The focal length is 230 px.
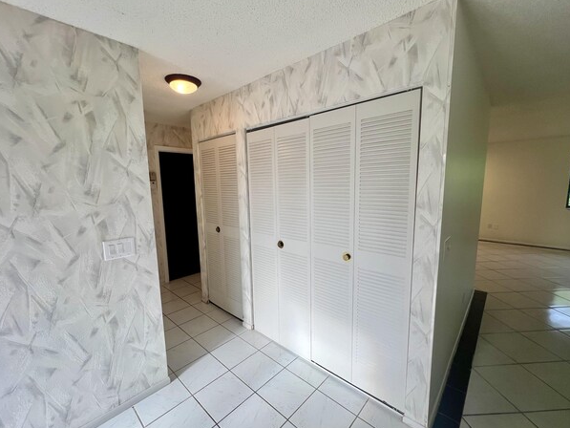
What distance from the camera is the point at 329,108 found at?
1.63 meters

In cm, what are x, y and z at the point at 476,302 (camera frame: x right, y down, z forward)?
(247, 114, 295)

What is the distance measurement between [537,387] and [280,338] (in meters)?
2.00

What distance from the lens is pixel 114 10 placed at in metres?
1.21

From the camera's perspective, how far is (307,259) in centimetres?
188

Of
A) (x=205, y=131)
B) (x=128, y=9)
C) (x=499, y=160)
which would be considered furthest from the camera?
(x=499, y=160)

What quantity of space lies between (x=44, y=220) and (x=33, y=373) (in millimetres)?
844

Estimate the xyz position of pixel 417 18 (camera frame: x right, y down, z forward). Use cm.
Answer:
(70, -103, 125)

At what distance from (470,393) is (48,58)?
3.43m

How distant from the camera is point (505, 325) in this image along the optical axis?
2461mm

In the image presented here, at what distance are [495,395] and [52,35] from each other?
361 centimetres

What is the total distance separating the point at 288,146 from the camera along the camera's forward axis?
1.91 m

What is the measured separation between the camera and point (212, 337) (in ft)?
7.68

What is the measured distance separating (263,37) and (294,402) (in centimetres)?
246

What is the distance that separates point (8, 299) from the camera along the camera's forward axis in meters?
1.18

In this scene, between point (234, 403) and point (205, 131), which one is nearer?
point (234, 403)

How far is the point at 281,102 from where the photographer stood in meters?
1.91

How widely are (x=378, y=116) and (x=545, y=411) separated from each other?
2.25 metres

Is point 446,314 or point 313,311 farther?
point 313,311

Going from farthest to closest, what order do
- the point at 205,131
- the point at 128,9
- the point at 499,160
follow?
the point at 499,160 → the point at 205,131 → the point at 128,9

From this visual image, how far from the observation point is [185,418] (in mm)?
1504

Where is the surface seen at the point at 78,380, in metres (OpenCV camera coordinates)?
(-1.26, 1.02, 1.39)

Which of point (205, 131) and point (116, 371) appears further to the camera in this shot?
point (205, 131)
